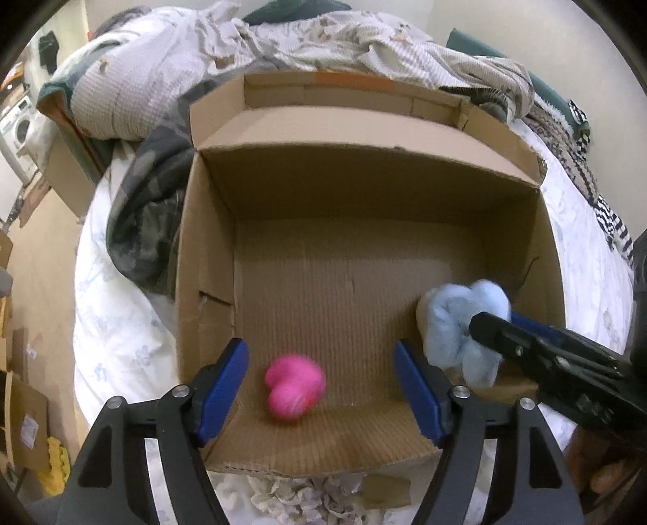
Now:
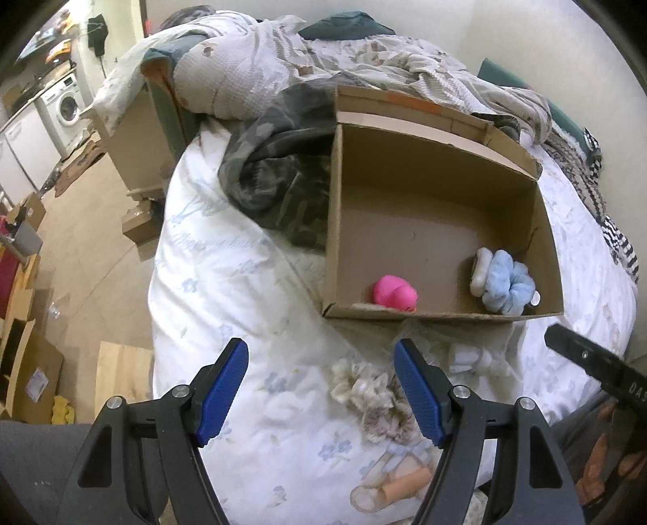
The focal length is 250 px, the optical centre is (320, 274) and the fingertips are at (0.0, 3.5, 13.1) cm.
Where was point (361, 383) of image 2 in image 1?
[279, 512]
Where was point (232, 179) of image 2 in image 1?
[109, 242]
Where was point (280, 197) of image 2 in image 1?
[165, 259]
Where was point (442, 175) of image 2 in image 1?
[392, 192]
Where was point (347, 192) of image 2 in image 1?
[251, 234]
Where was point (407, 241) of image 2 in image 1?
[340, 294]
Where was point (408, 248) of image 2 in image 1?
[340, 306]
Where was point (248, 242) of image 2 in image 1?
[142, 320]
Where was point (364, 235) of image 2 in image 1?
[273, 296]
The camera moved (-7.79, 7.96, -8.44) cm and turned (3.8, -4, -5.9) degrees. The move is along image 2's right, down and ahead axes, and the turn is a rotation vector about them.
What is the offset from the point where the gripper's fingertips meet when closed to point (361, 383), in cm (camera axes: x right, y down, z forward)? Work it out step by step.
Match in image 1: (279, 512)
Lens distortion: too large to triangulate
Depth by eye ≈ 19.3 cm
Right of the camera ≈ 3.4 cm
Down from the camera ≈ 9.1 cm
From the fingertips = (right, down, depth) - fingertips = (3.4, 9.1, 19.3) - (0.0, 3.5, 13.1) = (3.4, 5.6, 6.2) cm
Between the fingers? no
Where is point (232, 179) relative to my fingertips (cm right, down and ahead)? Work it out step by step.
Match in image 1: (109, 242)
Lens distortion: too large to triangulate
Depth by eye ≈ 27.3 cm
Right of the camera ≈ -10.7 cm
Down from the camera ≈ -11.6 cm
From the fingertips = (right, down, depth) - fingertips = (-10.7, -11.6, 27.3) - (0.0, 3.5, 13.1) = (-10.7, -15.1, 14.2) cm
Between the fingers? no
